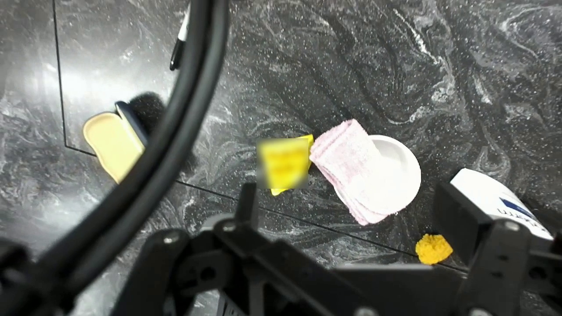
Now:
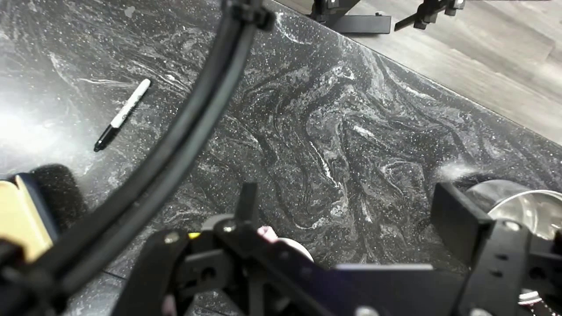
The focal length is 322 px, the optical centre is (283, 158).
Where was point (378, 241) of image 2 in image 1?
[503, 127]
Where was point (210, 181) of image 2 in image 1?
[285, 82]
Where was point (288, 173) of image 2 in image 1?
[370, 57]
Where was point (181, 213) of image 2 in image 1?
[261, 123]
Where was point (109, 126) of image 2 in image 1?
[177, 41]
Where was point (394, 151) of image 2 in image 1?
out of view
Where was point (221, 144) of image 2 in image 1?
[288, 37]
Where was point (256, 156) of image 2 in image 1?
[329, 43]
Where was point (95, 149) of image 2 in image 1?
[171, 68]
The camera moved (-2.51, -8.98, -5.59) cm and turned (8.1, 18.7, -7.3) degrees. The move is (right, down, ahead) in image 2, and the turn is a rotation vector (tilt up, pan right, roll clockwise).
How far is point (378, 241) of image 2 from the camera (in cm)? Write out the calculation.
Same point in image 1: (503, 127)
Lens distortion: small
Without the rotation = (503, 127) rotated by (-8.1, -18.7, 7.3) degrees = (373, 192)
Disparity in y = 192 − 241 = -49 px
Pixels from centre = 192 − 158 = 34 px
Depth = (focal length × move down − pixels from centre × move ahead) / disparity = (322 × (-8.98) − 34 × (-5.59)) / (-49) = (-2891.56 − (-190.06)) / (-49) = -2701.5 / (-49) = 55.1 cm
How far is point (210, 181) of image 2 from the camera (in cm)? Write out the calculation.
Same point in image 1: (285, 82)
Lens distortion: small
Without the rotation = (285, 82) rotated by (-8.1, -18.7, 7.3) degrees = (185, 121)
Disparity in y = 121 − 181 = -60 px
Pixels from centre = 121 − 158 = -37 px
Depth = (focal length × move down − pixels from centre × move ahead) / disparity = (322 × (-8.98) − (-37) × (-5.59)) / (-60) = (-2891.56 − 206.83) / (-60) = -3098.39 / (-60) = 51.6 cm
